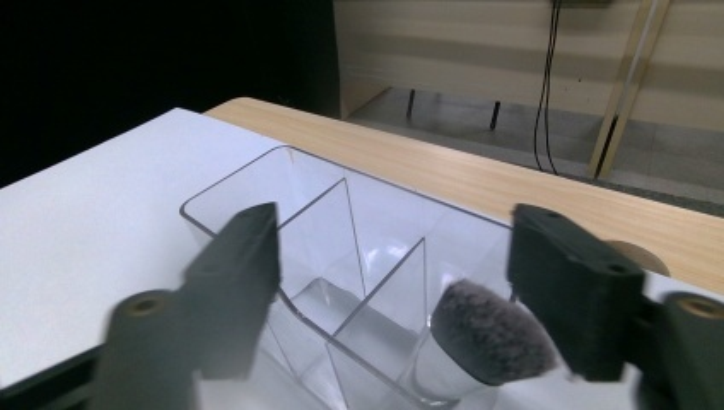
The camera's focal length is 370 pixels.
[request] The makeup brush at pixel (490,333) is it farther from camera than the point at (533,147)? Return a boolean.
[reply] false
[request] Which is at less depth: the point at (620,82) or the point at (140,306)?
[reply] point at (140,306)
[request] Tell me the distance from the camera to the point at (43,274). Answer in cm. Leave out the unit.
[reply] 28.1
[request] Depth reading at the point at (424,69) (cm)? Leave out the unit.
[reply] 143.1
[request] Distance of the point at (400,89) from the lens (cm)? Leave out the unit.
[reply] 214.7
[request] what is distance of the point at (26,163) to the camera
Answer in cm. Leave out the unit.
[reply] 94.0
